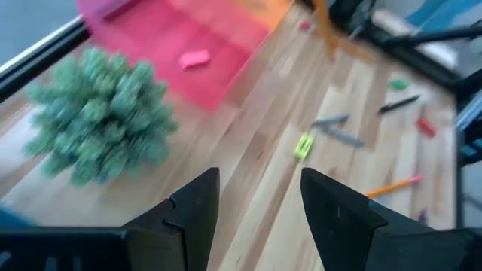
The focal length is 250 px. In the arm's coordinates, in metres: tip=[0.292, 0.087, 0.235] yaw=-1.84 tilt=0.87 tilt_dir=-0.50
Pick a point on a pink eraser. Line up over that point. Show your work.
Pink eraser: at (193, 59)
Going straight down, the gripper lands at: (201, 237)
Offset right in the picture ≈ -0.039 m
Offset up in the picture ≈ 0.295 m
Picture right, in the arm's axes = (cos(yaw), sin(yaw)) = (cos(-1.84), sin(-1.84)) = (-0.266, -0.964)
Picture up, in the arm's axes = (-sin(yaw), cos(yaw)) = (0.964, -0.266)
Move = offset right × picture right + offset up × picture up = -0.039 × (-0.266, -0.964) + 0.295 × (0.964, -0.266) = (0.295, -0.041) m
Target = tip + move = (0.292, 0.087) + (0.295, -0.041) = (0.587, 0.046) m
Length of the move = √(0.295² + (-0.041)²) = 0.298 m
Lined up to begin with (within 0.02 m)? 0.298 ≥ 0.02, so no
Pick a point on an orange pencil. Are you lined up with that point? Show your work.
Orange pencil: at (405, 183)
Going straight down, the gripper lands at: (201, 237)
Offset right in the picture ≈ 0.366 m
Offset up in the picture ≈ 0.101 m
Picture right, in the arm's axes = (cos(yaw), sin(yaw)) = (cos(-1.84), sin(-1.84)) = (-0.266, -0.964)
Picture up, in the arm's axes = (-sin(yaw), cos(yaw)) = (0.964, -0.266)
Move = offset right × picture right + offset up × picture up = 0.366 × (-0.266, -0.964) + 0.101 × (0.964, -0.266) = (0.000, -0.380) m
Target = tip + move = (0.292, 0.087) + (0.000, -0.380) = (0.292, -0.293) m
Length of the move = √(0.000² + (-0.380)²) = 0.380 m
Lined up (within 0.02 m)? 0.380 ≥ 0.02, so no
